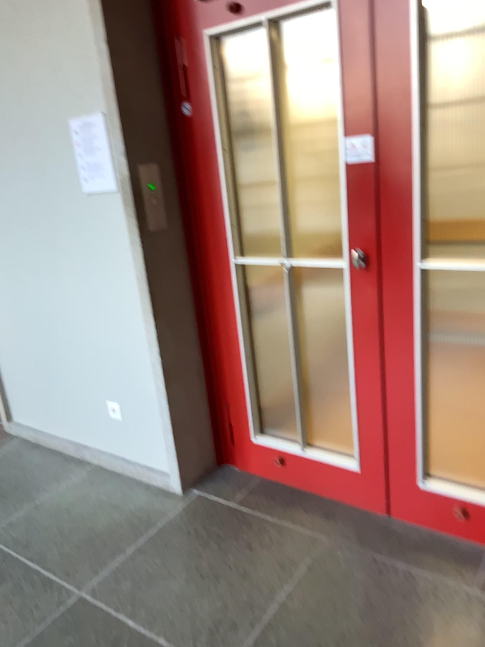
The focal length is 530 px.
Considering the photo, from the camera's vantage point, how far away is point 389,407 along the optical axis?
205 centimetres

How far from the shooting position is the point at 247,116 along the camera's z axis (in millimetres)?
2494

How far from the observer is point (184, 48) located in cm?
208

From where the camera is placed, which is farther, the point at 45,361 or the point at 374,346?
the point at 45,361

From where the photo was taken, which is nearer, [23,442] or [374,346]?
[374,346]

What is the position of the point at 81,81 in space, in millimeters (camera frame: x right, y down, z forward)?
(-653, -966, 2146)

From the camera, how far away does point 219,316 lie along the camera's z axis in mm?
2396

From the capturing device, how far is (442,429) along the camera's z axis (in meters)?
2.94

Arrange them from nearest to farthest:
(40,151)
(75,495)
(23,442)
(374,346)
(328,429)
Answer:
(374,346) < (40,151) < (75,495) < (328,429) < (23,442)

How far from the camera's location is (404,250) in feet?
5.97

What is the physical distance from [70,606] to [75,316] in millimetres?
1290

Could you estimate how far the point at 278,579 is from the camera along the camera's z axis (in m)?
1.98

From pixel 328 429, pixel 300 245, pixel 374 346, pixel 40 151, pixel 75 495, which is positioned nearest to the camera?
pixel 374 346

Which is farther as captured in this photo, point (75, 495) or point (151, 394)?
point (75, 495)

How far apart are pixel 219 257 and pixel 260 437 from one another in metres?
0.88

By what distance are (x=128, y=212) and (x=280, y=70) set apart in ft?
2.63

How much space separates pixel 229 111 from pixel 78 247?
36.8 inches

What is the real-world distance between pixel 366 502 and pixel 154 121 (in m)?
1.81

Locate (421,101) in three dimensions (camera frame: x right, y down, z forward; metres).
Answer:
(0.56, -0.69, 1.68)

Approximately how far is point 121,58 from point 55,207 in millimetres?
787

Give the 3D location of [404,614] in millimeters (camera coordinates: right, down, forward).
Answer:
(535, 973, 1777)

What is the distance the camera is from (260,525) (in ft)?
7.45

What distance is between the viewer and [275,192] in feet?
8.54
